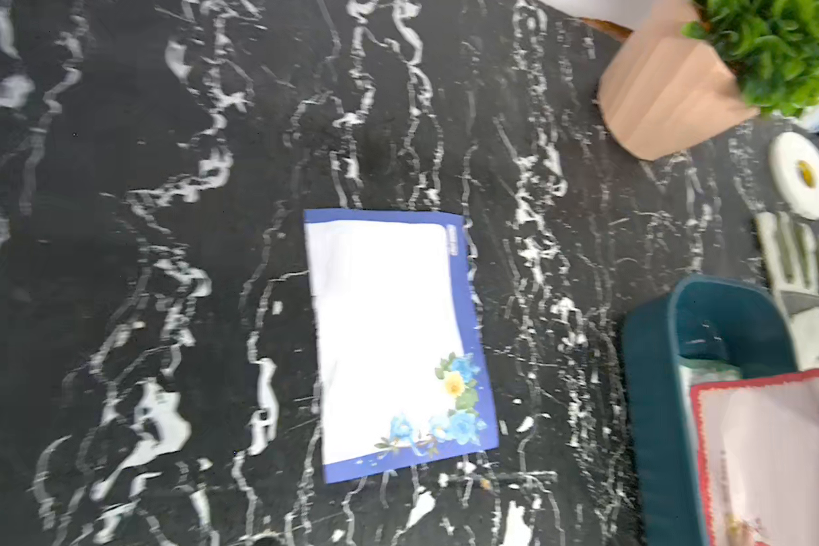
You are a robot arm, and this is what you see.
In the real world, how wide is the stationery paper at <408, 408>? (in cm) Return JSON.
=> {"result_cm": 11.6}
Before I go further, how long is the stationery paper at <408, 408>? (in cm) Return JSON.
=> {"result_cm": 16.4}
